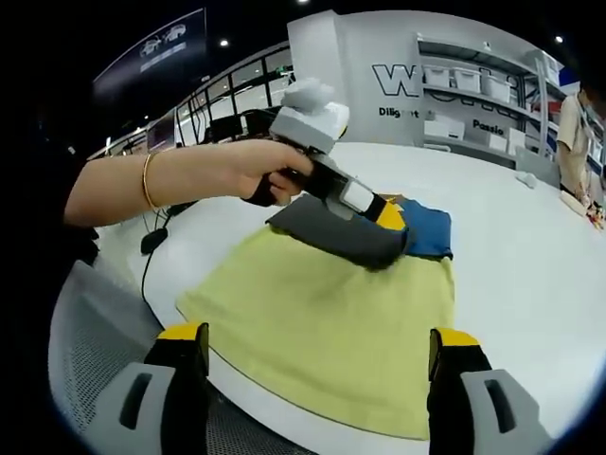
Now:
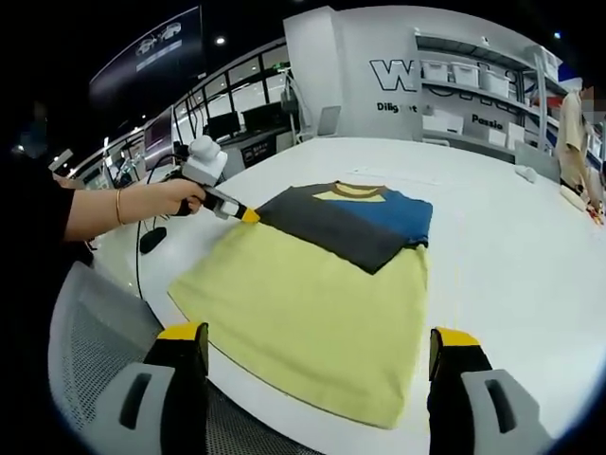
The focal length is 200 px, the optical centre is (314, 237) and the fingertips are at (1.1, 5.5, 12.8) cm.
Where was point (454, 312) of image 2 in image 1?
[473, 322]
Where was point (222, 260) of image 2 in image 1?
[233, 270]
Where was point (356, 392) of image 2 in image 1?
[370, 402]
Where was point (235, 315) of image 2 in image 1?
[245, 327]
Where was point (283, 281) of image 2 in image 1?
[298, 292]
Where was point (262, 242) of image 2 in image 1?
[275, 251]
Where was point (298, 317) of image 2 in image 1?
[312, 328]
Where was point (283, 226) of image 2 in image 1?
[299, 235]
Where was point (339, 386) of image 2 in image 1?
[352, 397]
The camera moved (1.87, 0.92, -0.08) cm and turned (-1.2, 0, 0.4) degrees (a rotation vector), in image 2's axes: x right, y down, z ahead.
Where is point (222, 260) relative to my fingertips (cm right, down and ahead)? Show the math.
In image 1: (233, 270)
Lens distortion: too large to triangulate
Depth by eye ≈ 31.4 cm
Right of the camera ≈ -15.5 cm
Down from the camera ≈ 3.9 cm
Offset = (right, down, depth) - fingertips = (-15.5, 3.9, 31.4) - (1.1, 5.5, 12.8) = (-16.6, -1.6, 18.6) cm
Is that point where the fingertips would close? no
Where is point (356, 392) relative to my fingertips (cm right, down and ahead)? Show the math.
In image 1: (370, 402)
Lens distortion: too large to triangulate
Depth by eye ≈ 13.7 cm
Right of the camera ≈ 3.8 cm
Down from the camera ≈ 13.9 cm
Offset = (right, down, depth) - fingertips = (3.8, 13.9, 13.7) - (1.1, 5.5, 12.8) = (2.7, 8.4, 0.9) cm
Is that point where the fingertips would close? no
